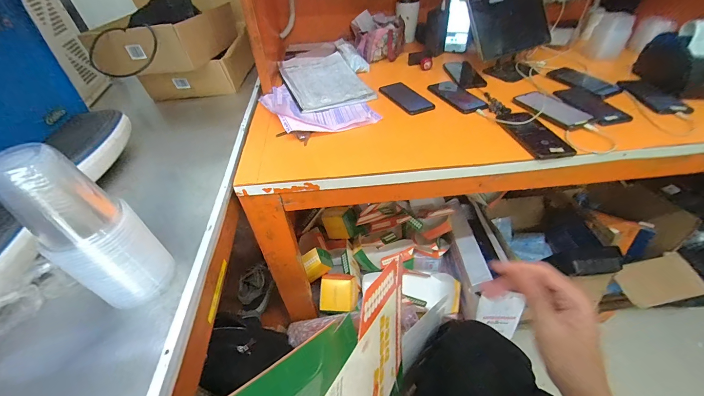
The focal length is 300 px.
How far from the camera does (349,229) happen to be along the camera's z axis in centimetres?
105.3

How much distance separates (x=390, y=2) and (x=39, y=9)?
98.6 cm

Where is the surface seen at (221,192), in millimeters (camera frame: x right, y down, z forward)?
(-238, -9, 548)

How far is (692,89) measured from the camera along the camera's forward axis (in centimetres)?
72.3

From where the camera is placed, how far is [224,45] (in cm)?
78.1

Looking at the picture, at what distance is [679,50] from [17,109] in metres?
1.396

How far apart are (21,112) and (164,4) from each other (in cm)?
38.1

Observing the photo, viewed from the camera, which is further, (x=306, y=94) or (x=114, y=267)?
(x=306, y=94)

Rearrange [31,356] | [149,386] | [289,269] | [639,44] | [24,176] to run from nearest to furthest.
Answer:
[24,176] → [149,386] → [31,356] → [289,269] → [639,44]

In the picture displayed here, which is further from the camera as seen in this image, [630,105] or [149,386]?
[630,105]

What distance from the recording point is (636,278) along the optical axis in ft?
3.260

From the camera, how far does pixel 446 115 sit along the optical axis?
0.757m

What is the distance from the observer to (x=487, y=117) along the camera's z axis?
0.695 m

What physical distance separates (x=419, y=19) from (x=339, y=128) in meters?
0.633

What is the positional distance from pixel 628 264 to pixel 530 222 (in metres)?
0.303

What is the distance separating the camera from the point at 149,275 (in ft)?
1.353

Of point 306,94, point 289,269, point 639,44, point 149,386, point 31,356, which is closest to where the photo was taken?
point 149,386

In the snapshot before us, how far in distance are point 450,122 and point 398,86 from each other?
18.0 cm

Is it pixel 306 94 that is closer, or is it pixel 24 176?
pixel 24 176

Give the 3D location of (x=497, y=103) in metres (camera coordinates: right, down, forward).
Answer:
(0.355, -0.230, 0.733)

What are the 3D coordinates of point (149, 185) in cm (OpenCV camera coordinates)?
(-39.0, -2.4, 57.9)

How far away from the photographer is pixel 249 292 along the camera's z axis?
1132mm

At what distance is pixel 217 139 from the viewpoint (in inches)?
26.18
